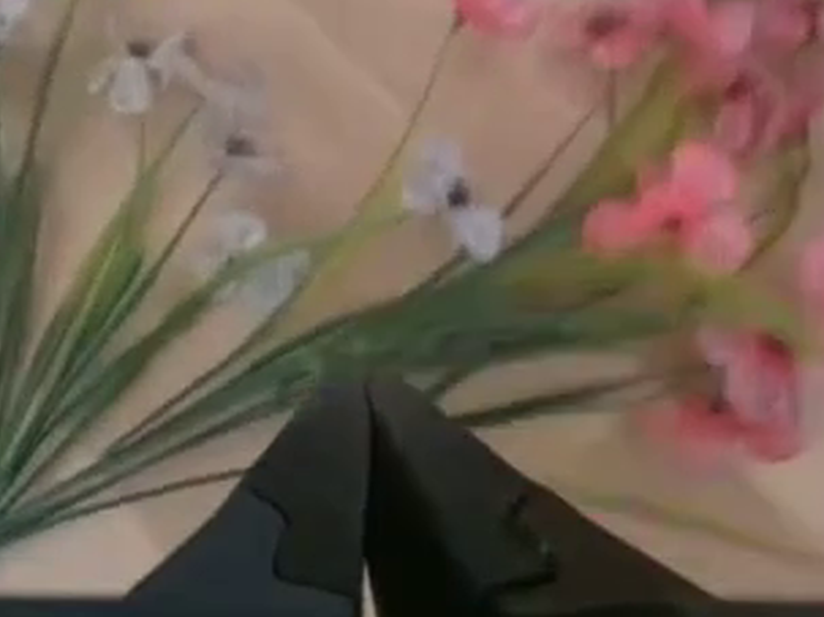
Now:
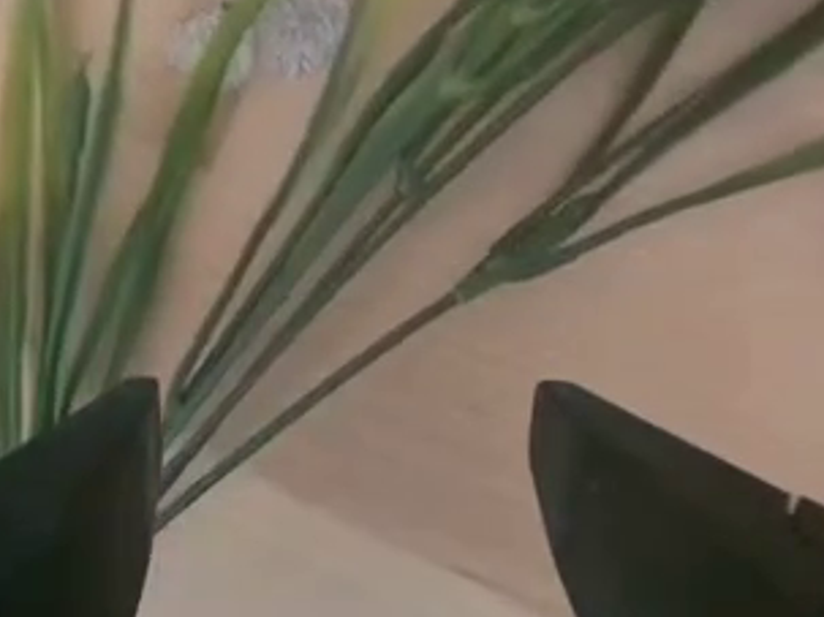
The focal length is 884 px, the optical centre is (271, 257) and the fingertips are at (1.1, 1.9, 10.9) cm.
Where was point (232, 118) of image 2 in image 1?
[208, 316]
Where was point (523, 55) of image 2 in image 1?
[353, 365]
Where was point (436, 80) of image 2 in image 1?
[311, 353]
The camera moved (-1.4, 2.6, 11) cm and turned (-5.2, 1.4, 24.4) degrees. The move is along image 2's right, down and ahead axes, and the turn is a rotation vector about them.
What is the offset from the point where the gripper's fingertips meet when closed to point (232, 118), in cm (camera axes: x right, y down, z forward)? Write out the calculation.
Same point in image 1: (208, 316)
Lens distortion: small
Corrected for the turn = (208, 316) rotated by (5.2, -1.4, -24.4) degrees = (200, 263)
Disparity in y = 263 - 118 = 145 px
Pixels from centre = 263 - 257 = 6 px
Depth = (focal length * move down - pixels from centre * move ahead) / disparity = (884 * 2.6 - 6 * 11) / 145 = (2298.4 - 66) / 145 = 2232.4 / 145 = 15.4 cm
Right of the camera = (x - centre x) * depth / focal length = (232 - 271) * 15.4 / 884 = -0.7 cm
Down from the camera = (y - centre y) * depth / focal length = (118 - 257) * 15.4 / 884 = -2.4 cm
From the fingertips = (right, down, depth) - fingertips = (-0.7, -2.4, 15.4) - (1.1, 1.9, 10.9) = (-1.8, -4.3, 4.5) cm
Between the fingers? no
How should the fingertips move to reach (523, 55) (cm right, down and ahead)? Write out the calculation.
Same point in image 1: (353, 365)
Lens distortion: small
Corrected for the turn = (353, 365) rotated by (5.2, -1.4, -24.4) degrees = (352, 248)
Disparity in y = 248 - 55 = 193 px
Pixels from centre = 248 - 257 = -9 px
Depth = (focal length * move down - pixels from centre * move ahead) / disparity = (884 * 2.6 - (-9) * 11) / 193 = (2298.4 - (-99)) / 193 = 2397.4 / 193 = 12.4 cm
Right of the camera = (x - centre x) * depth / focal length = (523 - 271) * 12.4 / 884 = 3.5 cm
Down from the camera = (y - centre y) * depth / focal length = (55 - 257) * 12.4 / 884 = -2.8 cm
From the fingertips = (right, down, depth) - fingertips = (3.5, -2.8, 12.4) - (1.1, 1.9, 10.9) = (2.4, -4.7, 1.5) cm
Between the fingers? no
